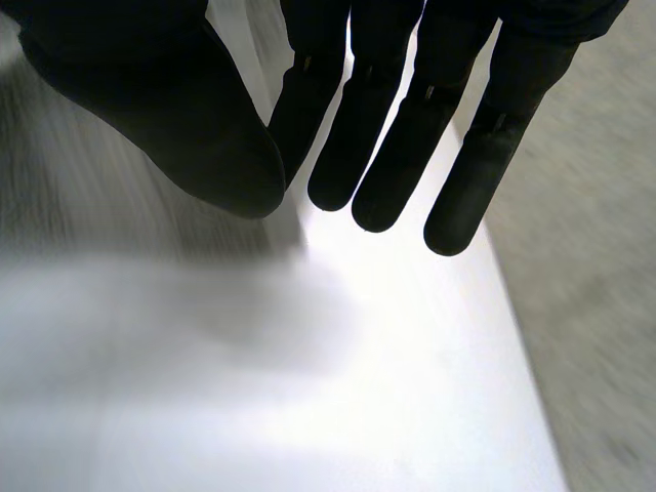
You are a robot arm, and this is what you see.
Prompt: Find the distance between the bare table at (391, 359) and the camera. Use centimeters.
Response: 29.9 centimeters.

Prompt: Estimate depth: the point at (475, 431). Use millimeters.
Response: 353 millimeters.

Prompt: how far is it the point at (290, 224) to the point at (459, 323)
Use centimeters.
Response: 23.9 centimeters.

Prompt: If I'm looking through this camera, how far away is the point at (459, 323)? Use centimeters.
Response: 41.7 centimeters.

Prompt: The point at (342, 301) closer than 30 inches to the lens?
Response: Yes.

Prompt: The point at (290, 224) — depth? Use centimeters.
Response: 27.1 centimeters.

